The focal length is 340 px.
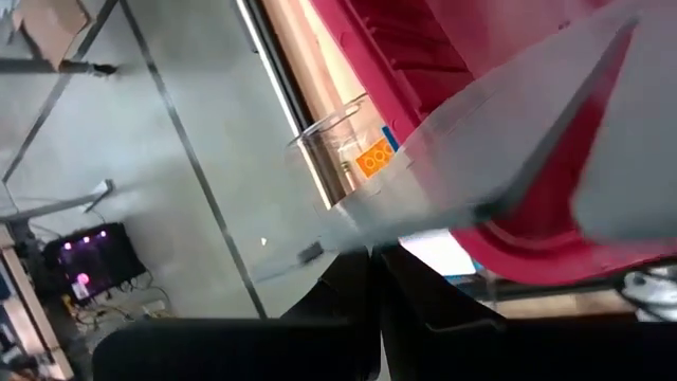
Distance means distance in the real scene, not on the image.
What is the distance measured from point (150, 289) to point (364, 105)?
2.829 metres

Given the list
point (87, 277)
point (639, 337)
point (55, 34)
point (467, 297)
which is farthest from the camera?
point (87, 277)

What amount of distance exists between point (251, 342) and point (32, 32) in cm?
244.5

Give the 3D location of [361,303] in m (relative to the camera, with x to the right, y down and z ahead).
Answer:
(0.004, 0.021, 0.064)

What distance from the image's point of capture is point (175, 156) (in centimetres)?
206.1

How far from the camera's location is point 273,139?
1618 millimetres

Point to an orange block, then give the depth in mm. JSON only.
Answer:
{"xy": [372, 159], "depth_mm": 434}

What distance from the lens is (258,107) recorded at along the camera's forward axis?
1.612m

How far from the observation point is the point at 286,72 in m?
0.492

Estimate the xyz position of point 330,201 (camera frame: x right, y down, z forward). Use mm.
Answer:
(-15, 12, 499)

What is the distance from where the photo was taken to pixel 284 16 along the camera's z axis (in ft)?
1.577

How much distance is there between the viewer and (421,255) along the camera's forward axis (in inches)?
17.14

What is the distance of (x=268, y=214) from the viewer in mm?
1796

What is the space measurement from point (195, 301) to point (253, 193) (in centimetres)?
111.9

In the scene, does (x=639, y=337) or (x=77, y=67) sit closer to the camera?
(x=639, y=337)

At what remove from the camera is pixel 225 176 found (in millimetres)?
1881

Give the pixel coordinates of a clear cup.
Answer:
(339,138)

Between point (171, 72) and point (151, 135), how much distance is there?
47.2 centimetres

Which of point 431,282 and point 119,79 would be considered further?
point 119,79
